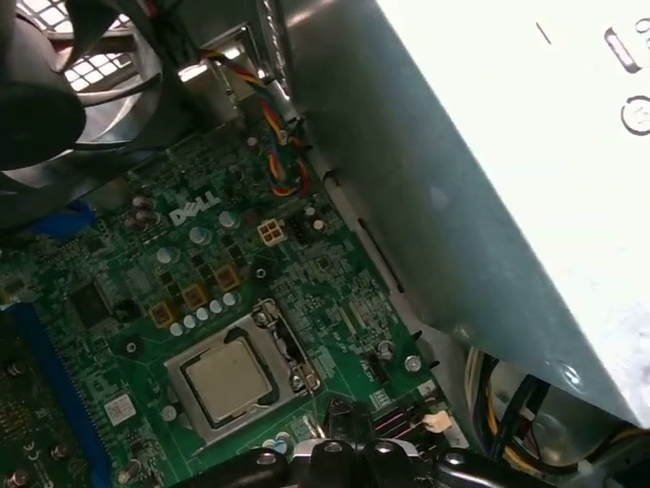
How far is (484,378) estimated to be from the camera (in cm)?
18.6

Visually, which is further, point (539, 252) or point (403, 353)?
point (403, 353)

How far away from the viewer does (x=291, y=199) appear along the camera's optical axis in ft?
0.68

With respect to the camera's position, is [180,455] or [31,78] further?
[180,455]

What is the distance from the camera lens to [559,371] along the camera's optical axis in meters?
0.08

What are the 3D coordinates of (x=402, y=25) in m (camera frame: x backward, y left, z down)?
(-0.066, -0.013, -0.037)

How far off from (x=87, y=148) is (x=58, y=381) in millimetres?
120

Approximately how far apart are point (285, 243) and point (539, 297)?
0.15 metres

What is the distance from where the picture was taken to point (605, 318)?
6.1 cm

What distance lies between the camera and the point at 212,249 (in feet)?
0.68

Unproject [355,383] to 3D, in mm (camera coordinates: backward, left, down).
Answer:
(-201, -15, 67)

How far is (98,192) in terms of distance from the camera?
18.2 cm

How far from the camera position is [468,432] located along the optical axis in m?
0.20

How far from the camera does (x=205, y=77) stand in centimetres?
18.2

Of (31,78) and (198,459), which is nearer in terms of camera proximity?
(31,78)

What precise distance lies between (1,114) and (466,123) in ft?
0.37

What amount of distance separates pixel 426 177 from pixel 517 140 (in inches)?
1.09
